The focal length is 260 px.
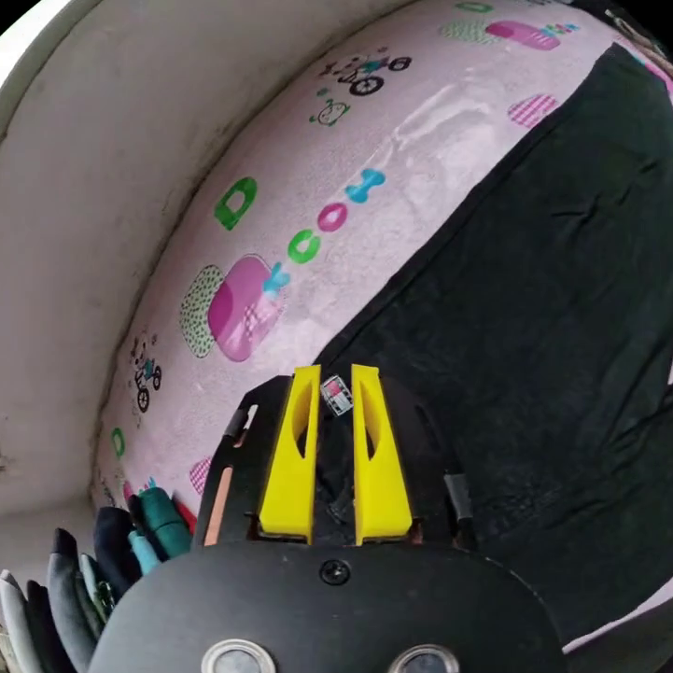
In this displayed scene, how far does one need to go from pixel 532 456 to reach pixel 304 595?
26.7cm

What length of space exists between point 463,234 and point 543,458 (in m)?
0.245

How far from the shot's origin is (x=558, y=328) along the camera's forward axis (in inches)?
8.01

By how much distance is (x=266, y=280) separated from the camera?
15.67 inches

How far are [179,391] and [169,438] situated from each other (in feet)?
0.411

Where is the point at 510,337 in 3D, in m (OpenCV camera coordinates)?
(0.167, -0.004, 0.224)

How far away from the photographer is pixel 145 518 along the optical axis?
1.193 ft

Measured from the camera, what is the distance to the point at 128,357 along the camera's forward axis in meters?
0.631

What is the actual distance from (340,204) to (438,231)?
0.472ft

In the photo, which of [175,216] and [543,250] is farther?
[175,216]

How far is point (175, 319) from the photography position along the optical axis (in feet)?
1.781

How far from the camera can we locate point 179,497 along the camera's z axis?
1.556 feet

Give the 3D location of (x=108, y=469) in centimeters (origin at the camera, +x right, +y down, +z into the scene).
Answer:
(-85.6, 46.1, 66.8)

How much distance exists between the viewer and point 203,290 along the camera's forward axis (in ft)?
1.623

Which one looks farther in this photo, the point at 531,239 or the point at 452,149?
the point at 452,149

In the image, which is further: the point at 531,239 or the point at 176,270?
the point at 176,270

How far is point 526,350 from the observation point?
0.215m

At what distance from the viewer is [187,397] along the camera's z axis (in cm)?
48.8

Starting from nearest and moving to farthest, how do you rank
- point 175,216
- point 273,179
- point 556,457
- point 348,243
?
point 556,457, point 348,243, point 273,179, point 175,216

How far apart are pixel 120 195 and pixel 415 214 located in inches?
24.33

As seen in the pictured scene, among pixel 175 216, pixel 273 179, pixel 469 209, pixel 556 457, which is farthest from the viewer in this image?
pixel 175 216

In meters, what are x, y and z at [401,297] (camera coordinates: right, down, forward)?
(0.072, -0.044, 0.286)

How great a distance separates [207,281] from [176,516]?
0.504m
